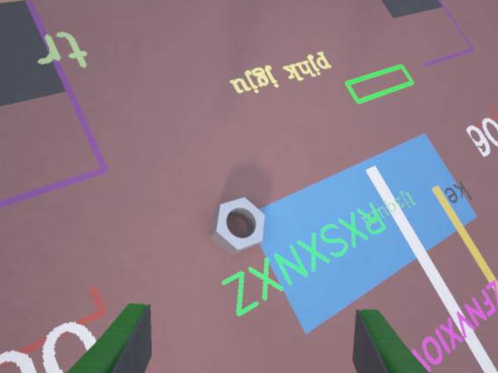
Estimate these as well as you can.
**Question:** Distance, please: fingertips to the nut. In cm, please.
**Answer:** 10.3

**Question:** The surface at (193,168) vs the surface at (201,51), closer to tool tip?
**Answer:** surface at (193,168)

